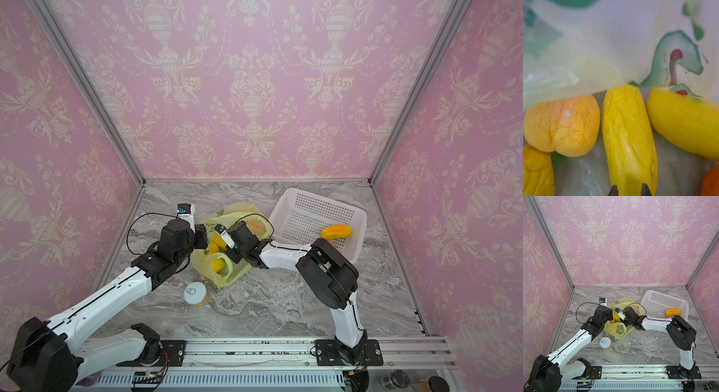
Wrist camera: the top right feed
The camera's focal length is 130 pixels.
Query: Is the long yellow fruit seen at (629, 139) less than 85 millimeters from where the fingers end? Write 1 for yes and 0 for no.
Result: 1
